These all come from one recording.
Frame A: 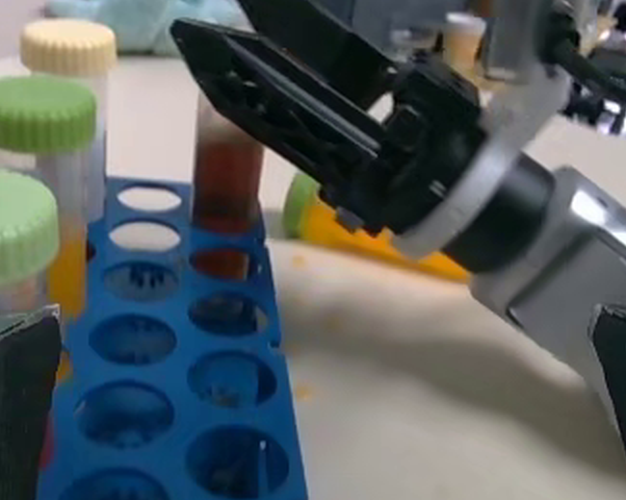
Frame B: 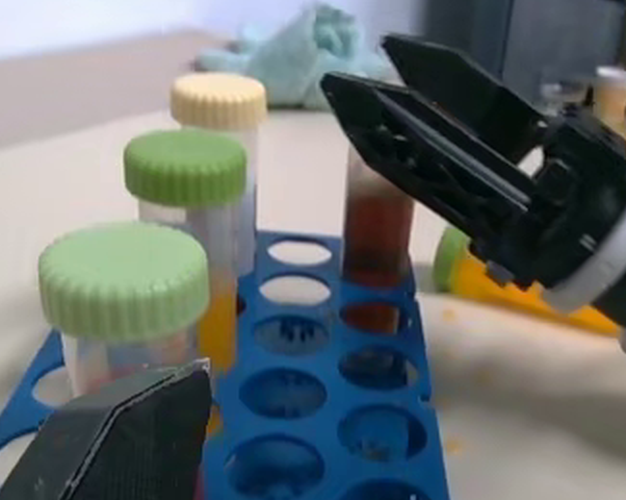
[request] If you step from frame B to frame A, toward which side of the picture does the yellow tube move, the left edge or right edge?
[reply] Left edge.
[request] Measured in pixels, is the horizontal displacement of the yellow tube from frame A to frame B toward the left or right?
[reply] Right.
